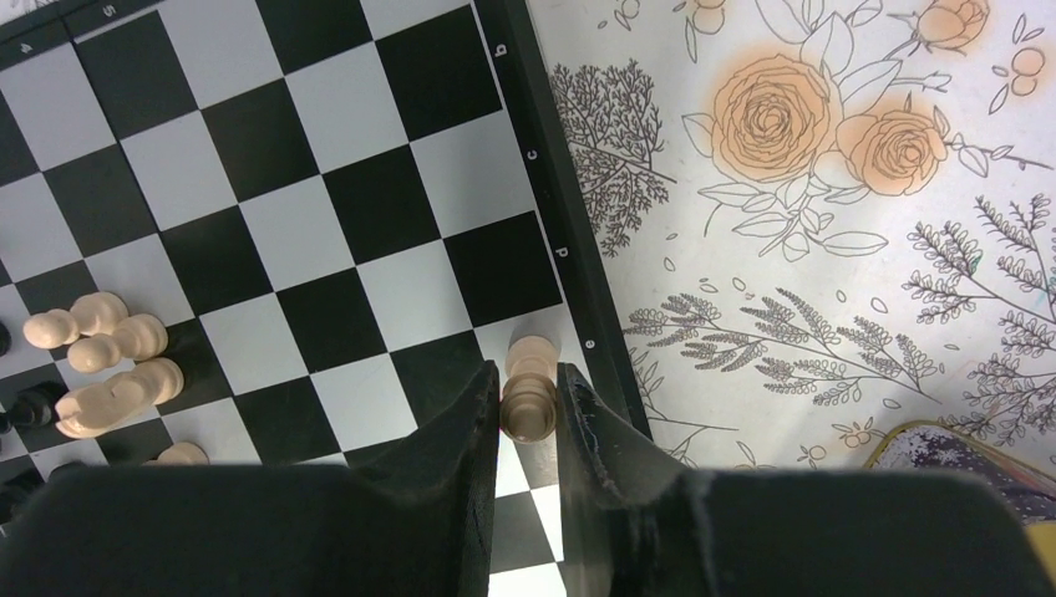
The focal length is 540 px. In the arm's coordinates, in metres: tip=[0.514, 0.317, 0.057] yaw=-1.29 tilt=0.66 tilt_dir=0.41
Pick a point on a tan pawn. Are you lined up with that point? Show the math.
Tan pawn: at (137, 341)
Where the gripper would land if lowered vertically: (530, 370)
Gap right in the image ~ -0.138 m
Gap up in the image ~ -0.001 m
Image right, in the arm's axes = (cos(yaw), sin(yaw)) = (cos(-1.29), sin(-1.29)) = (0.277, -0.961)
Image up, in the arm's axes = (-sin(yaw), cos(yaw)) = (0.961, 0.277)
Move = gap right * image right + gap up * image up = -0.138 * (0.277, -0.961) + (-0.001) * (0.961, 0.277) = (-0.039, 0.132) m
New position = tip + move = (0.514, 0.317) + (-0.039, 0.132) = (0.475, 0.449) m
Distance to move = sqrt((-0.039)**2 + 0.132**2) = 0.138 m
Lined up (within 0.02 m)? 0.138 >= 0.02, so no
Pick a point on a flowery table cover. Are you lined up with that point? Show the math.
Flowery table cover: at (812, 137)
Where the gripper would land if lowered vertically: (530, 370)
Gap right in the image ~ 0.086 m
Gap up in the image ~ 0.064 m
Image right, in the arm's axes = (cos(yaw), sin(yaw)) = (cos(-1.29), sin(-1.29)) = (0.277, -0.961)
Image up, in the arm's axes = (-sin(yaw), cos(yaw)) = (0.961, 0.277)
Move = gap right * image right + gap up * image up = 0.086 * (0.277, -0.961) + 0.064 * (0.961, 0.277) = (0.085, -0.065) m
New position = tip + move = (0.514, 0.317) + (0.085, -0.065) = (0.599, 0.252) m
Distance to move = sqrt(0.085**2 + (-0.065)**2) = 0.107 m
Lined up (within 0.02 m)? 0.107 >= 0.02, so no
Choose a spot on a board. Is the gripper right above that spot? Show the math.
Board: at (265, 177)
Where the gripper would land if lowered vertically: (530, 370)
Gap right in the image ~ -0.091 m
Gap up in the image ~ 0.053 m
Image right, in the arm's axes = (cos(yaw), sin(yaw)) = (cos(-1.29), sin(-1.29)) = (0.277, -0.961)
Image up, in the arm's axes = (-sin(yaw), cos(yaw)) = (0.961, 0.277)
Move = gap right * image right + gap up * image up = -0.091 * (0.277, -0.961) + 0.053 * (0.961, 0.277) = (0.026, 0.102) m
New position = tip + move = (0.514, 0.317) + (0.026, 0.102) = (0.540, 0.419) m
Distance to move = sqrt(0.026**2 + 0.102**2) = 0.105 m
Lined up (within 0.02 m)? 0.105 >= 0.02, so no
